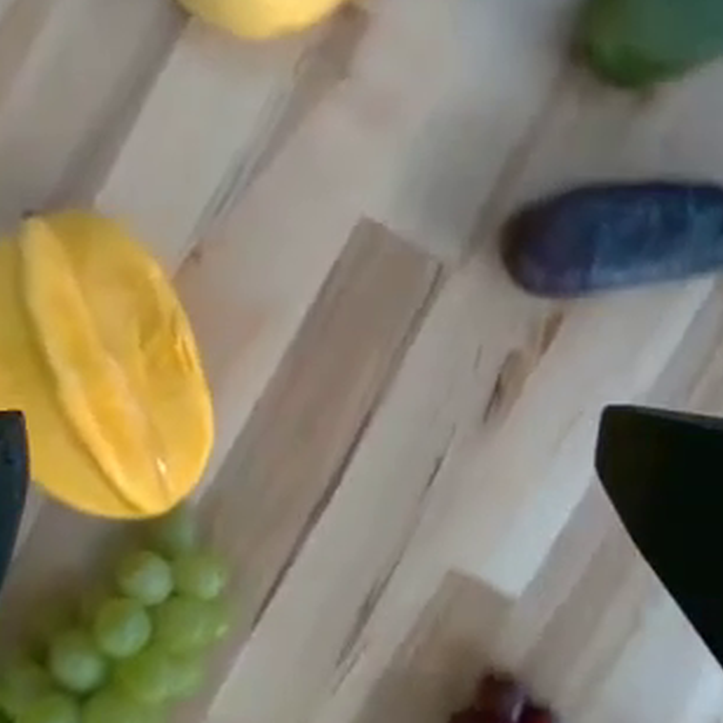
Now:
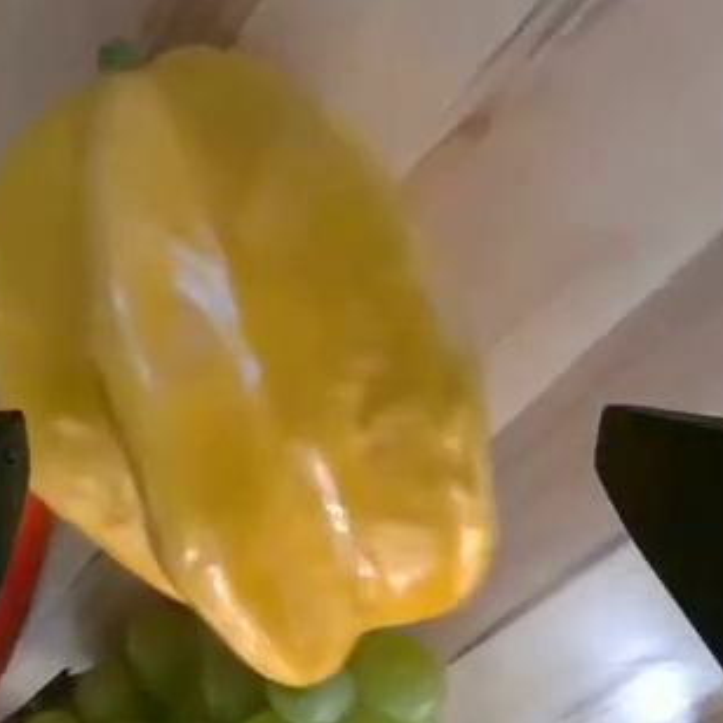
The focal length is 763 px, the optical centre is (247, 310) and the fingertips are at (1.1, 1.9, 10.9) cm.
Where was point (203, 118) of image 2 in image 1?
[74, 237]
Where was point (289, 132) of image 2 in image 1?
[111, 243]
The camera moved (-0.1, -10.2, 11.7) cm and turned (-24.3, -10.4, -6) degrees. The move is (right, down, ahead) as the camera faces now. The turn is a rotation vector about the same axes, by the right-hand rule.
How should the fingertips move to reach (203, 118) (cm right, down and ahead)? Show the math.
Same point in image 1: (74, 237)
Lens distortion: small
Without the rotation = (74, 237) rotated by (24.3, 10.4, 6) degrees = (231, -133)
Disparity in y = -133 - 118 = -251 px
Pixels from centre = -133 - 310 = -443 px
Depth = (focal length * move down - pixels from centre * move ahead) / disparity = (763 * (-10.2) - (-443) * 11.7) / (-251) = (-7782.6 - (-5183.1)) / (-251) = -2599.5 / (-251) = 10.4 cm
Right of the camera = (x - centre x) * depth / focal length = (203 - 247) * 10.4 / 763 = -0.6 cm
Down from the camera = (y - centre y) * depth / focal length = (118 - 310) * 10.4 / 763 = -2.6 cm
From the fingertips = (right, down, depth) - fingertips = (-0.6, -2.6, 10.4) - (1.1, 1.9, 10.9) = (-1.7, -4.5, -0.5) cm
Between the fingers? no
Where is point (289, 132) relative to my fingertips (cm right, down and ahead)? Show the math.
Same point in image 1: (111, 243)
Lens distortion: small
Without the rotation = (111, 243) rotated by (24.3, 10.4, 6) degrees = (271, -123)
Disparity in y = -123 - 132 = -255 px
Pixels from centre = -123 - 310 = -433 px
Depth = (focal length * move down - pixels from centre * move ahead) / disparity = (763 * (-10.2) - (-433) * 11.7) / (-255) = (-7782.6 - (-5066.1)) / (-255) = -2716.5 / (-255) = 10.7 cm
Right of the camera = (x - centre x) * depth / focal length = (289 - 247) * 10.7 / 763 = 0.6 cm
Down from the camera = (y - centre y) * depth / focal length = (132 - 310) * 10.7 / 763 = -2.5 cm
From the fingertips = (right, down, depth) - fingertips = (0.6, -2.5, 10.7) - (1.1, 1.9, 10.9) = (-0.5, -4.4, -0.2) cm
Between the fingers? no
